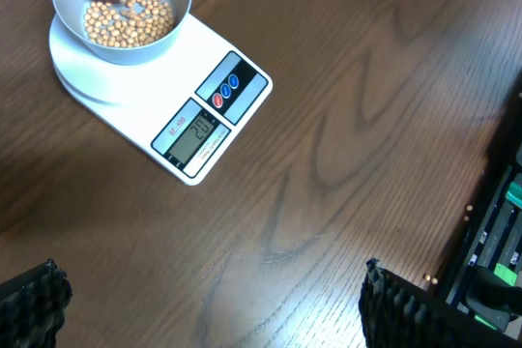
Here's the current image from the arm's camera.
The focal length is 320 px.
Prompt: How far does the camera sit from the scale at <179, 101>? Round it.
Response: 32 cm.

Prompt: How far is the scale at <179, 101> laterally from where the fingertips are? Round it.
Response: 4 cm to the left.

